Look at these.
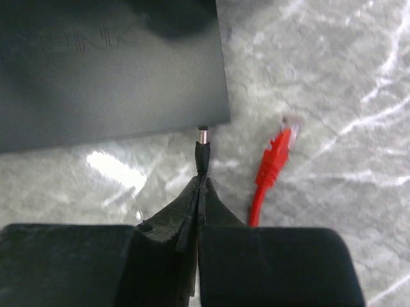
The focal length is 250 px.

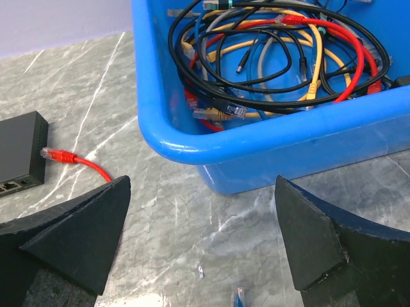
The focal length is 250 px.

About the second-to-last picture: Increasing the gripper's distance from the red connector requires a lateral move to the left.
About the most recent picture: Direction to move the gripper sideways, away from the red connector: right.
